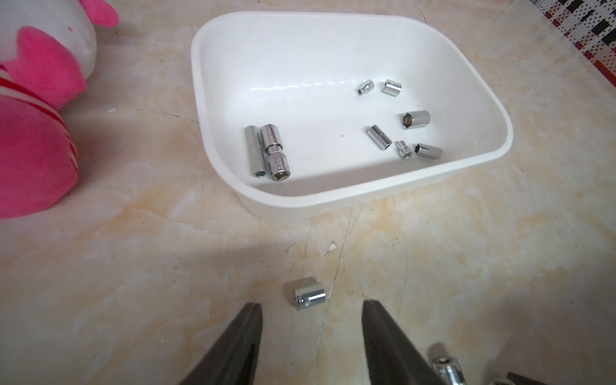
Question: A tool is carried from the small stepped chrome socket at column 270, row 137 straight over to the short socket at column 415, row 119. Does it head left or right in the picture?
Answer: Right.

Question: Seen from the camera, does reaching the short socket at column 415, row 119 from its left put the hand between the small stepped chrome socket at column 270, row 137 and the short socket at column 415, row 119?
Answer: Yes.

